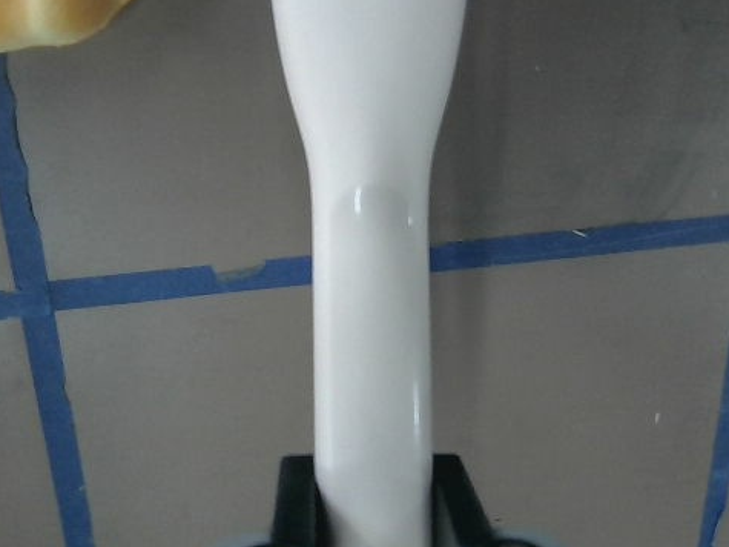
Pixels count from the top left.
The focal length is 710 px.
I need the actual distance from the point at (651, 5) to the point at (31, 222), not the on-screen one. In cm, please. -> 19.8 cm
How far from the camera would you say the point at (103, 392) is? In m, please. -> 0.227 m
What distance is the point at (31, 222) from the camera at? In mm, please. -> 203 mm
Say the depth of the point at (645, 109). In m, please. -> 0.233 m
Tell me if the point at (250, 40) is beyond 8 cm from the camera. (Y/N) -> Y
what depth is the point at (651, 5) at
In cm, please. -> 22.0 cm
